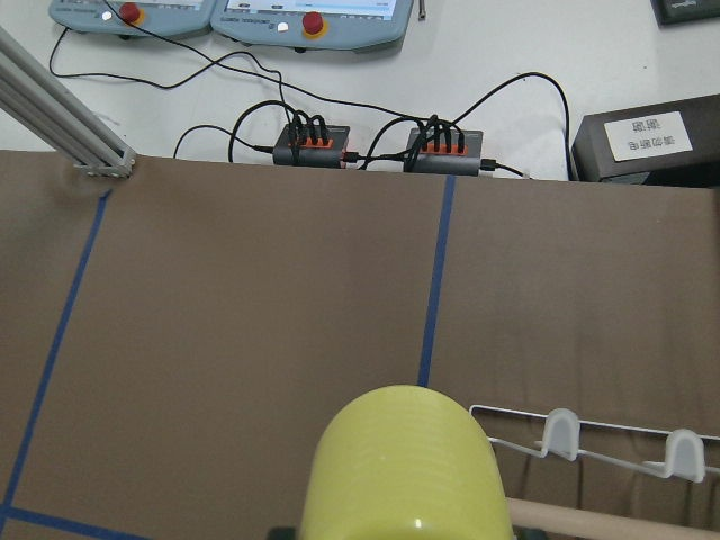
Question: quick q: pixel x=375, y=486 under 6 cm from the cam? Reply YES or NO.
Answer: NO.

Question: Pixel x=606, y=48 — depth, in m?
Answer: 0.686 m, roughly.

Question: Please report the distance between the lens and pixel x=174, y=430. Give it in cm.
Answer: That's 51.3 cm.

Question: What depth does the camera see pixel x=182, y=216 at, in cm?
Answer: 59.1 cm, roughly.

